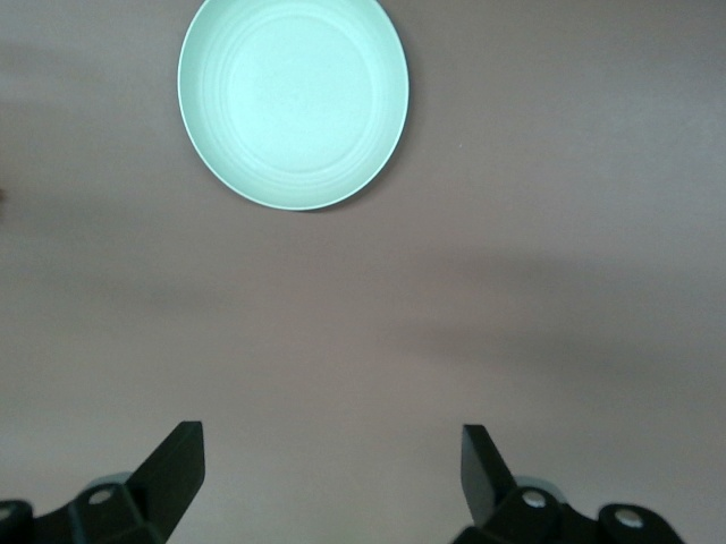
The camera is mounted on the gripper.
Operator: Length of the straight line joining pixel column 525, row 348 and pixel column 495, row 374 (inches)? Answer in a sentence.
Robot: Pixel column 525, row 348 and pixel column 495, row 374 sit about 1.9 inches from each other.
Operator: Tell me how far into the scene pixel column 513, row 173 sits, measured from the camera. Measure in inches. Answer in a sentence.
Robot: The camera sees pixel column 513, row 173 at a depth of 18.0 inches.
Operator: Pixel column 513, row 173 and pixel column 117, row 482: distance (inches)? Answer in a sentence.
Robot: As the crow flies, pixel column 513, row 173 to pixel column 117, row 482 is 17.3 inches.
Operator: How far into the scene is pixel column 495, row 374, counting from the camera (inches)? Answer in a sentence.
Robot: From the viewpoint of this photo, pixel column 495, row 374 is 20.4 inches away.
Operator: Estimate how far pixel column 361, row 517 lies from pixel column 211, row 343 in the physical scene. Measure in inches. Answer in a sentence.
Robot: The direct distance between pixel column 211, row 343 and pixel column 361, row 517 works out to 12.0 inches.
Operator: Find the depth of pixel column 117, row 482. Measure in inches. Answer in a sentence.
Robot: The z-distance from the camera to pixel column 117, row 482 is 4.4 inches.
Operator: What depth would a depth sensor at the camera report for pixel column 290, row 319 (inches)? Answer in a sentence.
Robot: The picture puts pixel column 290, row 319 at a depth of 20.3 inches.
